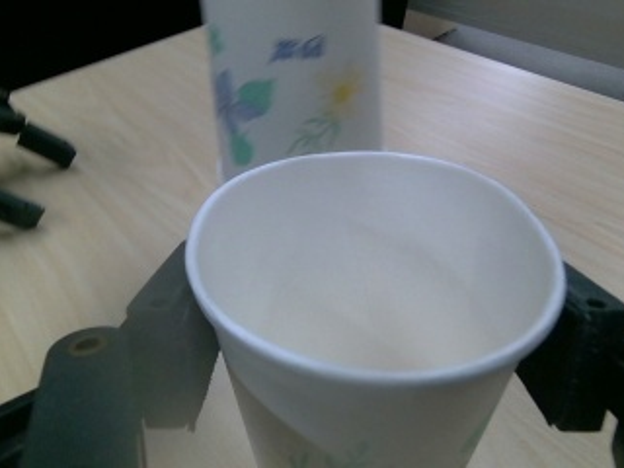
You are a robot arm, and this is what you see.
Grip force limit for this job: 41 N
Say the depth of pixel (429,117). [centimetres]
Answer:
Around 38.1 centimetres.
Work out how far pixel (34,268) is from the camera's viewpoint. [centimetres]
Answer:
28.0 centimetres.
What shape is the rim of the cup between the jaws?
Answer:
The rim is round.
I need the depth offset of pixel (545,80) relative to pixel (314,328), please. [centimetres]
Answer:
It's 30.8 centimetres deeper.
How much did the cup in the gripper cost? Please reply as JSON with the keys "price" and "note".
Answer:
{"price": null, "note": "The photo can't show what the cup cost."}
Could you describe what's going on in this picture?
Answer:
A gripper with dark jaws is positioned around a white paper cup on a light wood-patterned table. Behind it stands another white paper item printed with flowers and leaves, and some dark pointed parts poke in from the left.
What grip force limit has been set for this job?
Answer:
41 N
